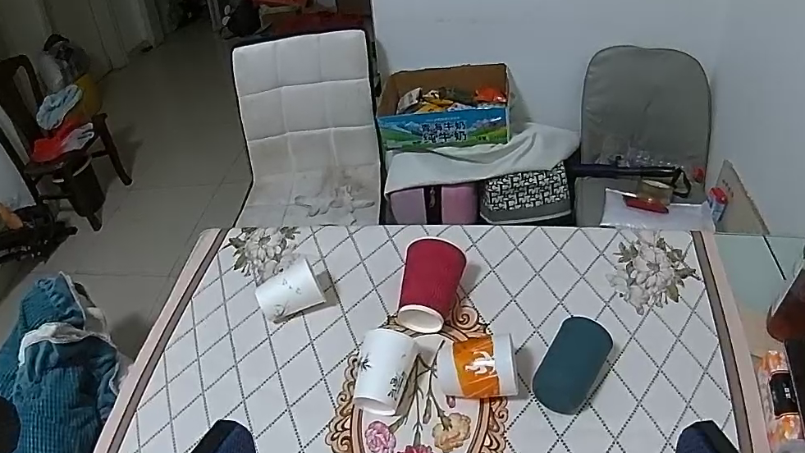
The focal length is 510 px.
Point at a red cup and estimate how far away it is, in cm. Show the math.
Location: (434, 264)
Edge pixels: (403, 278), (456, 293)
Size in pixels = √((456 - 403)² + (293 - 278)²) = 55 px
True size ≈ 7.3 cm
Depth = focal length × true size / size in pixels = 510 × 7.3 / 55 = 67.7 cm
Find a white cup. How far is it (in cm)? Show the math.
Location: (388, 353)
Edge pixels: (366, 413), (395, 331)
Size in pixels = √((395 - 366)² + (413 - 331)²) = 87 px
True size ≈ 10.5 cm
Depth = focal length × true size / size in pixels = 510 × 10.5 / 87 = 61.6 cm
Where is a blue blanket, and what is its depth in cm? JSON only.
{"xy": [65, 390], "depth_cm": 83.6}
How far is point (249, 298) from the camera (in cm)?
73.3
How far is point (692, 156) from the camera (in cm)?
137.8
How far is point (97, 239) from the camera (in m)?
1.95
